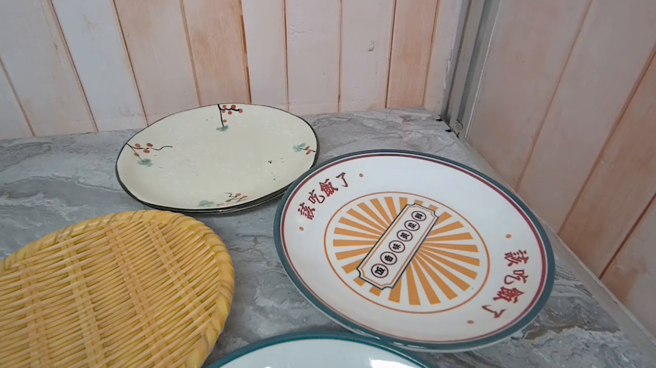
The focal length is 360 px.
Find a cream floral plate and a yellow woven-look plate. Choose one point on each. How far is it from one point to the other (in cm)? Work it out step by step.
Cream floral plate: at (217, 158), depth ≈ 39.1 cm
Yellow woven-look plate: at (102, 309), depth ≈ 23.6 cm
Gap in the image plane ≈ 11.4 cm
Depth gap = 39.1 - 23.6 = 15.5 cm
Total distance = √(gap in the image plane² + depth gap²) = √(11.4² + 15.5²) = 19.2 cm
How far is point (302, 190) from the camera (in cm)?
31.6
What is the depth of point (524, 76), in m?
0.390
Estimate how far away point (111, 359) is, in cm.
20.8
